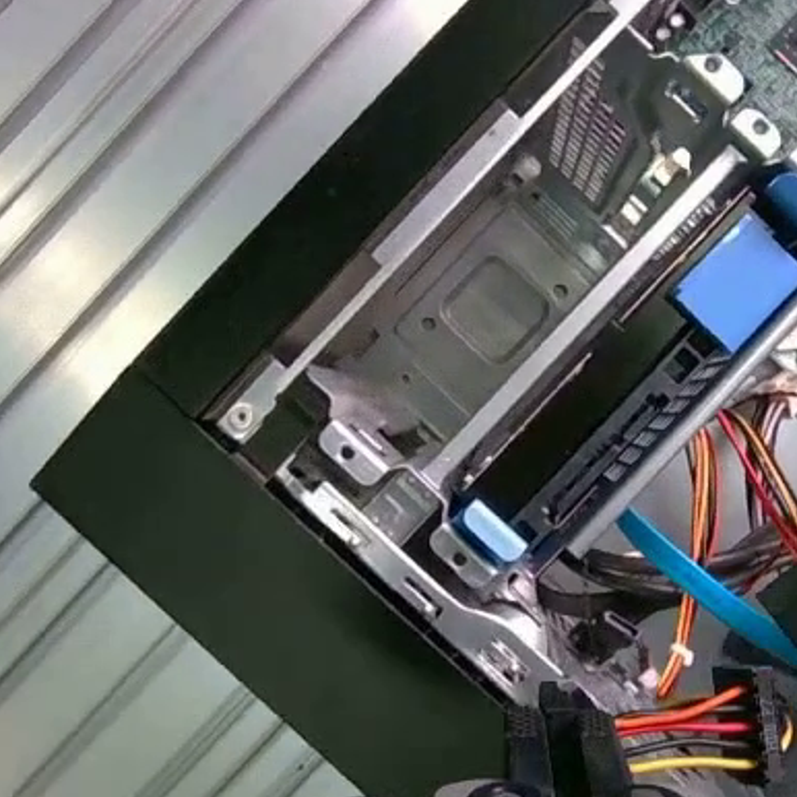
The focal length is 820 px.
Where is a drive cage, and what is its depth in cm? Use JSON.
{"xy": [490, 316], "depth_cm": 34.4}
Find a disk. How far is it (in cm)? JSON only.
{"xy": [643, 428], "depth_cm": 19.8}
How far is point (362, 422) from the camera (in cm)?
21.3
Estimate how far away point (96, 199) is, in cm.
34.6
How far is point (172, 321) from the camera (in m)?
0.173
